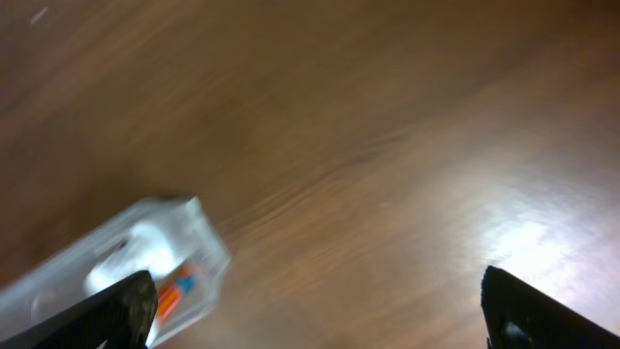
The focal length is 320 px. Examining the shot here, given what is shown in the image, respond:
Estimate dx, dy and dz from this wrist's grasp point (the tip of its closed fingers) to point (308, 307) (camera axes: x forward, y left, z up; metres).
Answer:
(0.322, -0.002, -0.144)

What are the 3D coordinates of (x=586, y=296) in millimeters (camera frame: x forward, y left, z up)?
(393, -353, -155)

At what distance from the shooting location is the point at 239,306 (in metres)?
0.422

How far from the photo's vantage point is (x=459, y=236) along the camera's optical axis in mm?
396

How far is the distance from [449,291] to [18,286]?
58.9 cm

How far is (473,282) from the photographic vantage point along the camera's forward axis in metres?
0.401

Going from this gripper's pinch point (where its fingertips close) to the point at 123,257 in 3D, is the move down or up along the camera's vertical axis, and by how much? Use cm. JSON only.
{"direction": "down", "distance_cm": 4.9}

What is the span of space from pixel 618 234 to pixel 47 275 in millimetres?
749

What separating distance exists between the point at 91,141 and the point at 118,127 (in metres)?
0.043

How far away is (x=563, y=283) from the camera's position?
39.4 cm

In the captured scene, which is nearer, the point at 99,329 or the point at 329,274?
the point at 99,329

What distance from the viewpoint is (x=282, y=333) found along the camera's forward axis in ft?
1.387

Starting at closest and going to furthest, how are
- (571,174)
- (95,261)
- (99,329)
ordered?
1. (99,329)
2. (571,174)
3. (95,261)

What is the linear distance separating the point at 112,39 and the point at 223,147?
0.651 feet

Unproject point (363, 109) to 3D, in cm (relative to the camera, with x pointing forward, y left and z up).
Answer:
(38.7, -7.0, 7.9)

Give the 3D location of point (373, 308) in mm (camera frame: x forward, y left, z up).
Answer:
(412, -87, -178)

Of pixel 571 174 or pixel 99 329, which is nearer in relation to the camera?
pixel 99 329

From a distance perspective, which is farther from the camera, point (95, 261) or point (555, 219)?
point (95, 261)

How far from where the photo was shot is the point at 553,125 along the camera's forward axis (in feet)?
1.233

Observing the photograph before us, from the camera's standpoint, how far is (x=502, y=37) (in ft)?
1.212

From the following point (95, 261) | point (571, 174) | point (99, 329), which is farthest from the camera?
point (95, 261)

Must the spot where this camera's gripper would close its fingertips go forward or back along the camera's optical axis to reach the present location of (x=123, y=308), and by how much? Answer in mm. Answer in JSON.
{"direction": "back", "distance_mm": 22}

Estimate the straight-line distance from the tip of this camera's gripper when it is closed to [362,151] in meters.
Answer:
0.311

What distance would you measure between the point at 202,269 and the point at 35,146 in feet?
0.917

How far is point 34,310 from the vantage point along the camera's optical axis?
1.440 feet

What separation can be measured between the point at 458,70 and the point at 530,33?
0.091 metres

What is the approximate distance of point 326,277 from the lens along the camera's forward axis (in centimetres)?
41.1
